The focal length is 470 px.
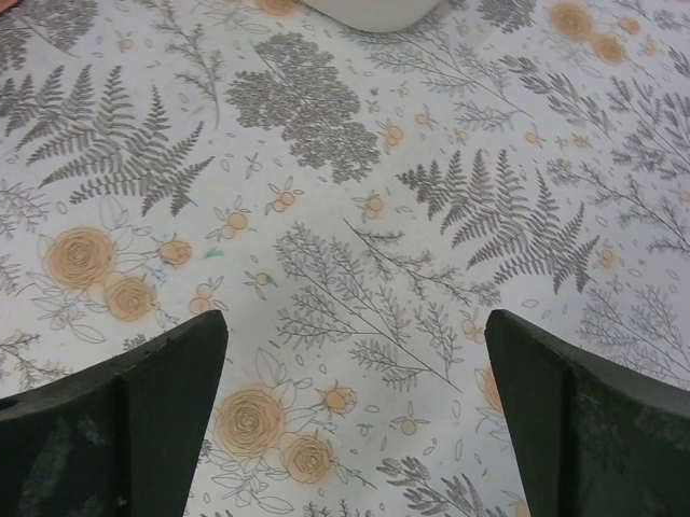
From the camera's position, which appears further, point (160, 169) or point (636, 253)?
point (636, 253)

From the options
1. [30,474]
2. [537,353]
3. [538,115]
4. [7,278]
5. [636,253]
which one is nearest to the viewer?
[30,474]

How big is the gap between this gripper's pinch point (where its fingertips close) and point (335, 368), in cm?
15.3

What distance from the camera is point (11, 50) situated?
0.33m

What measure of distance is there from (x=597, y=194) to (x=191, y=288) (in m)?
0.30

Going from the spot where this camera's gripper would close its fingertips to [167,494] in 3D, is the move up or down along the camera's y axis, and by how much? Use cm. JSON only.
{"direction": "down", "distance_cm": 3.4}

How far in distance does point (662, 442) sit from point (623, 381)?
0.02m

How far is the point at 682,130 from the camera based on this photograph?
38.1 centimetres

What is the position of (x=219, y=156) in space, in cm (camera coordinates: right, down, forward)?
(-8.6, -7.0, 32.3)

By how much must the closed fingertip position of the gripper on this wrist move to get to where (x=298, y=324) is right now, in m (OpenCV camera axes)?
(-0.033, 0.022, 0.150)

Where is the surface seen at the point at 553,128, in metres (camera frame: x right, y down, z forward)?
(0.166, -0.103, 0.365)

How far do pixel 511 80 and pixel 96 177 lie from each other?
0.32 meters

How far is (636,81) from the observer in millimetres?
389

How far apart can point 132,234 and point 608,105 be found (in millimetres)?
379

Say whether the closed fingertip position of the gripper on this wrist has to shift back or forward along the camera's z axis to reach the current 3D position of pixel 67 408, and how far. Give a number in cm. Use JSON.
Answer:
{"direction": "back", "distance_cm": 7.5}

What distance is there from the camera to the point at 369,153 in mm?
338

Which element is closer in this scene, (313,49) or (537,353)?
(537,353)

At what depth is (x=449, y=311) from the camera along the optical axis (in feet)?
1.03

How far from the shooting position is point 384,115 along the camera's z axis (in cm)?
34.8

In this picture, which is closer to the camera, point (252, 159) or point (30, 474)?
point (30, 474)

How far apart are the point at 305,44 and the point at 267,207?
13.6cm

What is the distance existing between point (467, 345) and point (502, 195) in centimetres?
11.6

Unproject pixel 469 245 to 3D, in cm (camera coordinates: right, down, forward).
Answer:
(8.8, -0.9, 32.8)

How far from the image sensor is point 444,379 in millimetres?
301

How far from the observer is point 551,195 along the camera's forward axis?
34.8cm

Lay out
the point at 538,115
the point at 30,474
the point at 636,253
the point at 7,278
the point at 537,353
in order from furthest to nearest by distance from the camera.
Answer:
the point at 538,115 → the point at 636,253 → the point at 7,278 → the point at 537,353 → the point at 30,474

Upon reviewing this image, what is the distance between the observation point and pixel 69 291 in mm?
287
